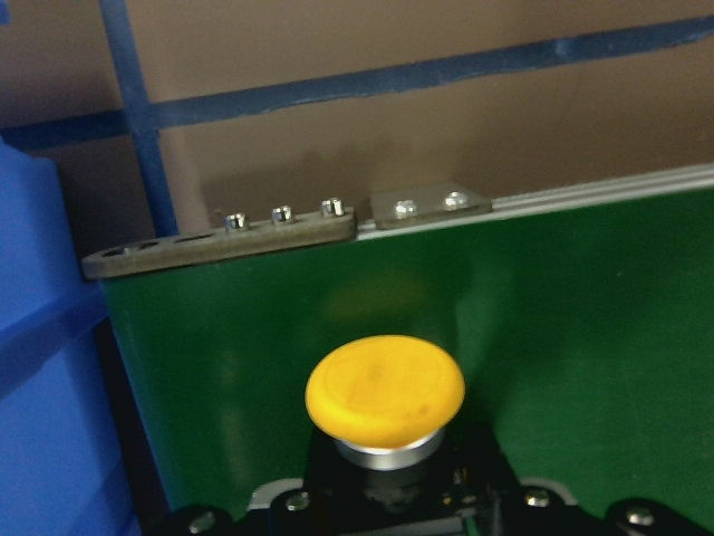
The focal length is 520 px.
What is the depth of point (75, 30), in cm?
19.6
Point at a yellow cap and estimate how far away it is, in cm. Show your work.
Pixel: (384, 386)
Opposite edges: (305, 392), (464, 392)
Apparent span = 464 - 305 = 159 px
Real span ~ 4.3 cm
Depth = focal length * real span / apparent span = 520 * 4.3 / 159 = 14.1 cm
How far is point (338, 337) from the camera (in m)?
0.15
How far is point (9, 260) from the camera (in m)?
0.17
